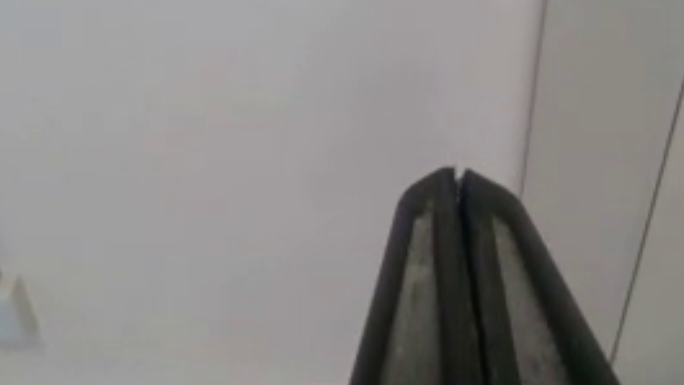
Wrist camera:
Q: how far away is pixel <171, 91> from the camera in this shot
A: 86.7 cm from the camera.
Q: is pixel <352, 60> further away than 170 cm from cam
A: no
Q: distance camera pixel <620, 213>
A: 65.1 cm from the camera.
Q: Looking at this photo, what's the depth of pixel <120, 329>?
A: Somewhere near 107.5 cm.
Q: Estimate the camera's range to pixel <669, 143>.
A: Pixel <669, 143> sits about 55.4 cm away.
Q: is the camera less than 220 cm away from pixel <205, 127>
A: yes
